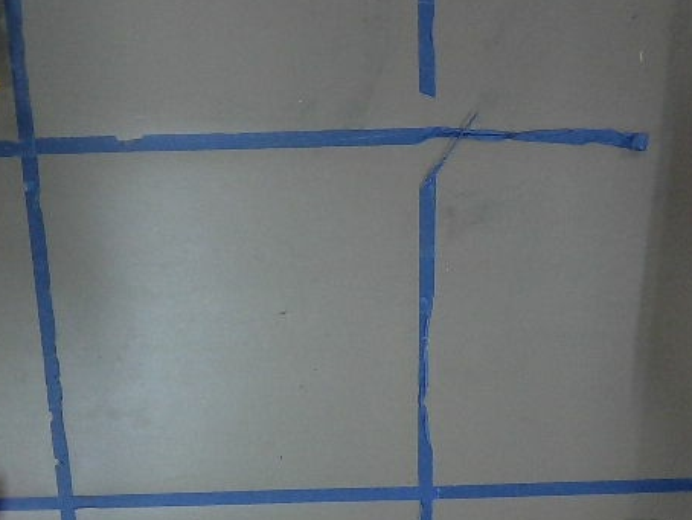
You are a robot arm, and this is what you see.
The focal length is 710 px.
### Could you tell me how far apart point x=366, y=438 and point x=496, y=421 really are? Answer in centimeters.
9 centimeters.

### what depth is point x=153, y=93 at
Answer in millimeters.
429 millimeters.

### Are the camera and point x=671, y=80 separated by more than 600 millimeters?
No.

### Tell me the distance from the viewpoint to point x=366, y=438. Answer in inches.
18 inches.

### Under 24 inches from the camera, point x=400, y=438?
Yes.

